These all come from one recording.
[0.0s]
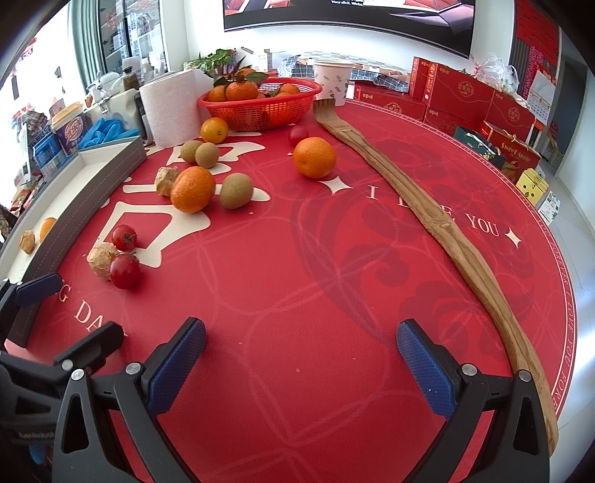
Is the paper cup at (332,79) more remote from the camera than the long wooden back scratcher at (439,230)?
Yes

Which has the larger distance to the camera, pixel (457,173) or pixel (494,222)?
Pixel (457,173)

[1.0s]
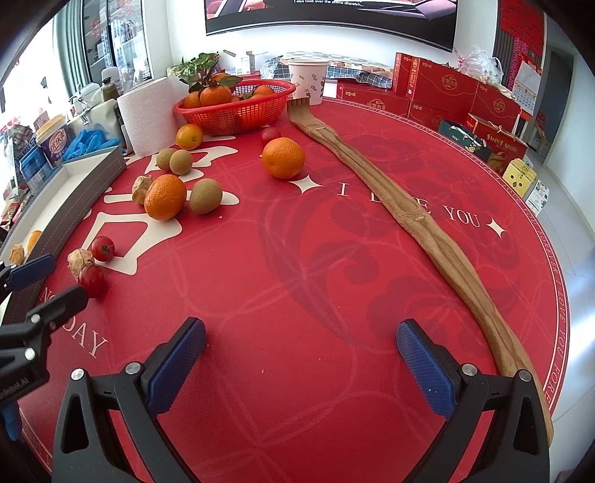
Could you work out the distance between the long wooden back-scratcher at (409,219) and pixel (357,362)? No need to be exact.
0.11 m

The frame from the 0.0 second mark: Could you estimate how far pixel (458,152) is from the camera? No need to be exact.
0.26 m

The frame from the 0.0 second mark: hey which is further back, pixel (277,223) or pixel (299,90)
Pixel (299,90)

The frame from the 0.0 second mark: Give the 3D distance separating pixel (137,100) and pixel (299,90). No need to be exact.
0.26 m

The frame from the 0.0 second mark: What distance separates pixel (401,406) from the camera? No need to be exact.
0.09 m

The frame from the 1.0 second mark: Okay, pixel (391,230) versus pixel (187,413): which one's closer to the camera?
Pixel (187,413)

